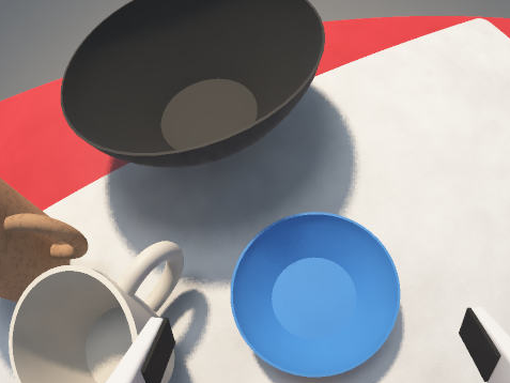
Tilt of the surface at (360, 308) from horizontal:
43 deg
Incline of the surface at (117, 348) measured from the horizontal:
0 deg
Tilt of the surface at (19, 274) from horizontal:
89 deg
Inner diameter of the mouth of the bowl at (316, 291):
8 centimetres
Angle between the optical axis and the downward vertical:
28 deg
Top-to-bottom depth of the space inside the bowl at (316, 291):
2 centimetres
